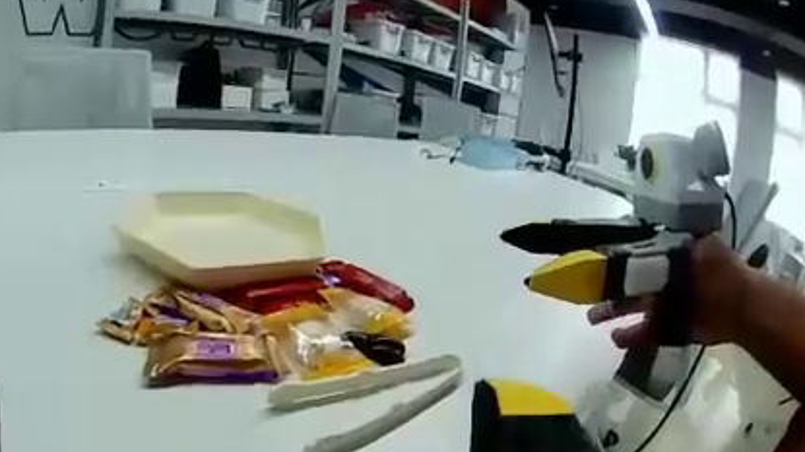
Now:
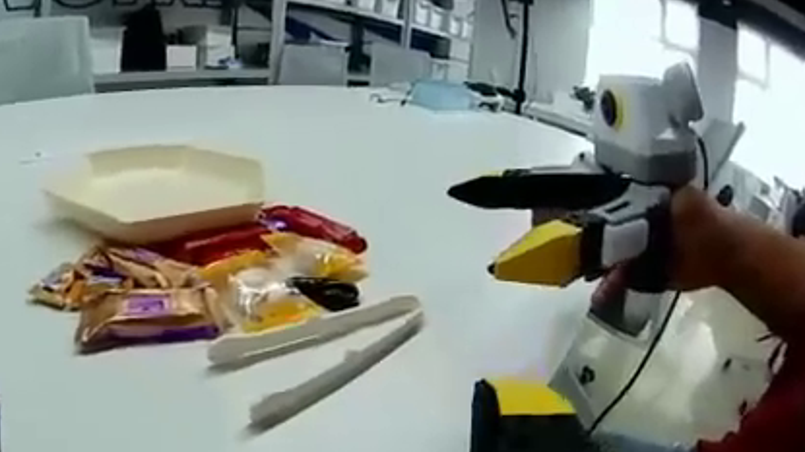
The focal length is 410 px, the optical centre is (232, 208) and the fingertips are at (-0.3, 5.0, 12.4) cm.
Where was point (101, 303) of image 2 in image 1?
[169, 342]
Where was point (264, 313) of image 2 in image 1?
[320, 363]
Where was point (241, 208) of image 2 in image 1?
[302, 263]
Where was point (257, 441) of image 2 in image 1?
out of view
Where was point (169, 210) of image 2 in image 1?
[235, 260]
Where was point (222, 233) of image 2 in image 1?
[281, 285]
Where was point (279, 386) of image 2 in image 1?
[330, 430]
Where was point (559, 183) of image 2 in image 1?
[599, 231]
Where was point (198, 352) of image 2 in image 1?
[258, 394]
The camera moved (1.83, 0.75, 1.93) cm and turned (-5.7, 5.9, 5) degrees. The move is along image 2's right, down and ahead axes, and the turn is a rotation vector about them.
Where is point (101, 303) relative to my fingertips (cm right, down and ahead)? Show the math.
Match in image 1: (169, 342)
Lens distortion: too large to triangulate
Depth by eye: about 23.0 cm
Right of the camera: about -7.8 cm
Down from the camera: about 5.6 cm
Offset = (right, down, depth) - fingertips = (-7.8, 5.6, 23.0) - (-0.3, 5.0, 12.4) = (-7.5, 0.6, 10.6) cm
Between the fingers? no
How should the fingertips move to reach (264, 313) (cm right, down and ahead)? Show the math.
Match in image 1: (320, 363)
Lens distortion: too large to triangulate
Depth by eye: about 24.0 cm
Right of the camera: about 1.9 cm
Down from the camera: about 6.3 cm
Offset = (right, down, depth) - fingertips = (1.9, 6.3, 24.0) - (-0.3, 5.0, 12.4) = (2.2, 1.3, 11.6) cm
Between the fingers? no
